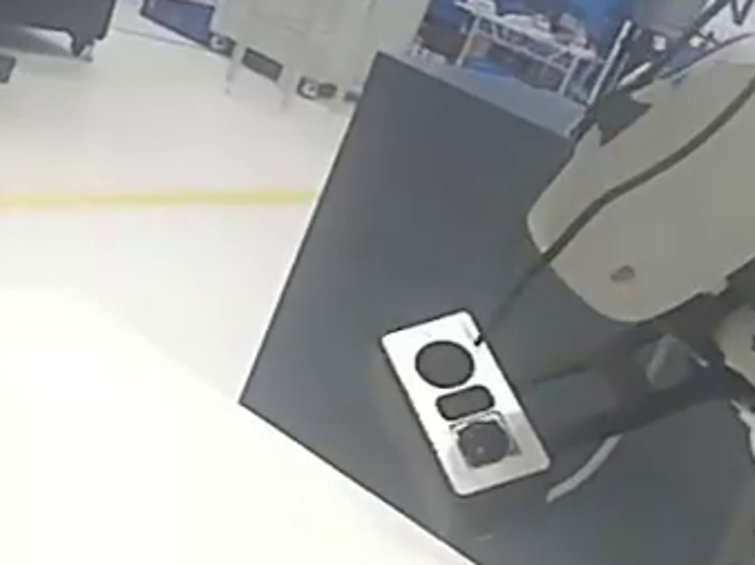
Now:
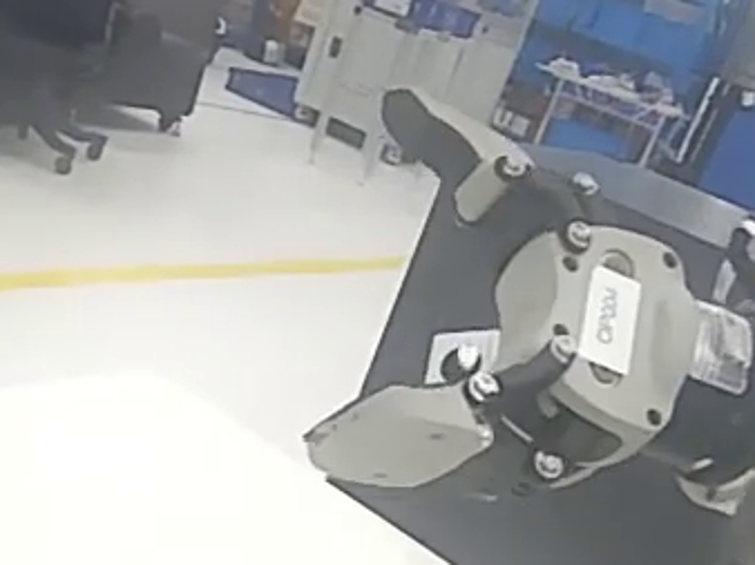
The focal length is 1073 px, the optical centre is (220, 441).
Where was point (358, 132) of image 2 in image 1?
[274, 64]
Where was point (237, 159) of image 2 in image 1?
[151, 86]
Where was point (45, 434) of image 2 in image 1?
out of view
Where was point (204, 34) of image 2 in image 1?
out of view
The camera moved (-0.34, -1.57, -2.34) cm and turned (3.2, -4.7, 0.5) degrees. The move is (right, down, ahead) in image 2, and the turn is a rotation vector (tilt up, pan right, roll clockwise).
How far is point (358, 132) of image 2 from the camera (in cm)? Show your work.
Same point in image 1: (274, 64)
Lens distortion: small
With the camera's turn undone = (274, 64) rotated by (-3.2, 4.7, -0.5) degrees = (358, 127)
Parallax in y = 127 − 132 = -5 px, too small to triangulate
Estimated depth ≈ 643.2 cm
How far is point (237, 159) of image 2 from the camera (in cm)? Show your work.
Same point in image 1: (151, 86)
Lens distortion: small
With the camera's turn undone = (151, 86) rotated by (-3.2, 4.7, -0.5) degrees = (237, 152)
Parallax in y = 152 − 159 = -7 px, too small to triangulate
Estimated depth ≈ 509.2 cm
